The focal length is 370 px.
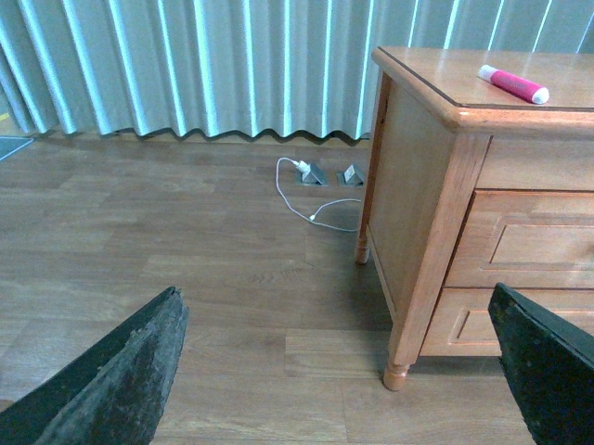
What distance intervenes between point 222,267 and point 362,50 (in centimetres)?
108.7

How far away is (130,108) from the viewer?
1.609 metres

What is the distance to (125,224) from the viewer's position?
111.9 centimetres

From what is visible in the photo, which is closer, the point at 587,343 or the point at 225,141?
the point at 587,343

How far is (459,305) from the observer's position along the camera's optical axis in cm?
52.9

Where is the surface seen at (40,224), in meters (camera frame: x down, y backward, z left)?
(-0.009, -1.109, 0.774)

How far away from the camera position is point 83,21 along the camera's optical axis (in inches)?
55.99

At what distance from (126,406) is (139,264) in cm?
96.9

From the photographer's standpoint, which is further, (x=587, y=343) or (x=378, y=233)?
(x=378, y=233)

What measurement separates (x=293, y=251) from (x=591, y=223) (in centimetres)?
68.6

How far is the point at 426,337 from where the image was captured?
1.877 ft

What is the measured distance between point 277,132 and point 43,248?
105.9 centimetres

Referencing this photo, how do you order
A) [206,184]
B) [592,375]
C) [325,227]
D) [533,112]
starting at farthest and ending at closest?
[206,184]
[325,227]
[533,112]
[592,375]

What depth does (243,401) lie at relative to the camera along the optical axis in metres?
0.653

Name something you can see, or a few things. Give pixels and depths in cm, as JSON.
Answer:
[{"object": "wood-plank floor", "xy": [186, 240], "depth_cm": 106.0}]

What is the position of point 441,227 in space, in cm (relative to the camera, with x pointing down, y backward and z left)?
(0.0, -44.8, -17.6)

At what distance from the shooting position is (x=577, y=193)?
42.8cm

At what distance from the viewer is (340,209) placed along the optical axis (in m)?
1.217
